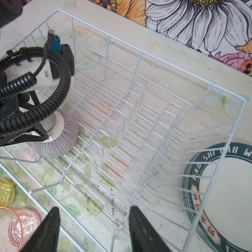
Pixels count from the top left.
is the plate @ (x=246, y=196) closer than 200 mm to the camera
No
What distance separates pixel (x=226, y=126) from the camera? Give it in mm.
It's 409 mm away.
Work out which of pixel (x=194, y=59) and pixel (x=200, y=139) is closer to the camera.
Pixel (x=200, y=139) is in front.
When you look at this photo, can you tell me which of the two, pixel (x=208, y=124) or pixel (x=247, y=213), is positioned farther away from the camera that took it?
Pixel (x=208, y=124) is more distant.
Depth to pixel (x=147, y=73), please. Give it in mm.
Roughly 445 mm from the viewpoint.
Give me the depth of pixel (x=189, y=22). Give it in mm.
Looks like 490 mm.
Please determine how far apart the plate @ (x=246, y=196) and pixel (x=208, y=124) are. Give it in mm.
Straight line: 156 mm.
